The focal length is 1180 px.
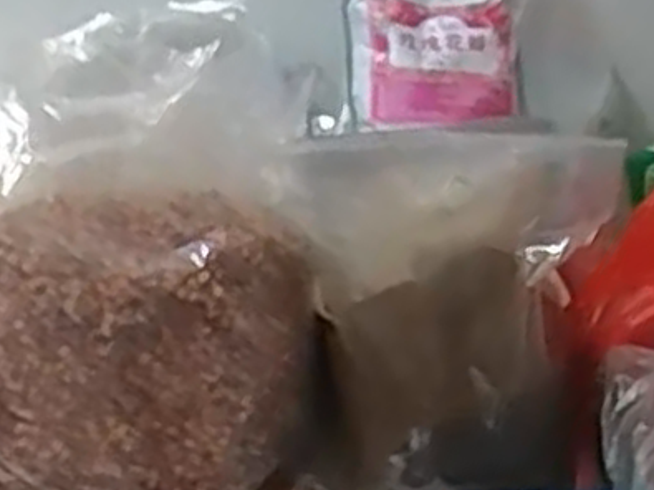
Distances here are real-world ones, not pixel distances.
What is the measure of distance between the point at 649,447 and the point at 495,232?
16.8 cm

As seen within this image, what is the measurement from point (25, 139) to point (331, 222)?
20.4 centimetres

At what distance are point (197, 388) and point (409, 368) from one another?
13.2cm

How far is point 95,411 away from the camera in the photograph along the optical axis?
0.740 m

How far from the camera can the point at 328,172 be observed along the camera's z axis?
2.495ft

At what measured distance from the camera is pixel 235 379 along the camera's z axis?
73.5 centimetres

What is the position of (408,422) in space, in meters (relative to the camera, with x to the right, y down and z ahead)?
(0.052, 0.115, 0.760)

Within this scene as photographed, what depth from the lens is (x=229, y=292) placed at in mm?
732

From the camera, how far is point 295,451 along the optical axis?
820 mm

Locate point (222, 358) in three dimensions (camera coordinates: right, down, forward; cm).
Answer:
(-6.4, 7.0, 73.2)

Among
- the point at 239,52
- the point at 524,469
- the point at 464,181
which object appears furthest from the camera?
the point at 239,52

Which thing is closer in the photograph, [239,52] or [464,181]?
[464,181]

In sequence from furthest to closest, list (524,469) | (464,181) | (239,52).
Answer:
1. (239,52)
2. (524,469)
3. (464,181)

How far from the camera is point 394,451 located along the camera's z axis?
760 mm

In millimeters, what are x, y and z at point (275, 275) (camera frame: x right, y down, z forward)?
(-32, 19, 738)

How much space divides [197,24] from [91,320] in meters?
0.255

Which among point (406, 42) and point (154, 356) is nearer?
point (154, 356)

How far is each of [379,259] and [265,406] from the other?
13.2 centimetres

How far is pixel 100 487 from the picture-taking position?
2.455 ft

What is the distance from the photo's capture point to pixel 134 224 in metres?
0.752

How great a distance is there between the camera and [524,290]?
0.727m

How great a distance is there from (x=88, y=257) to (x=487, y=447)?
0.924 ft

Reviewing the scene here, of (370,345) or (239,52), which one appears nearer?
(370,345)
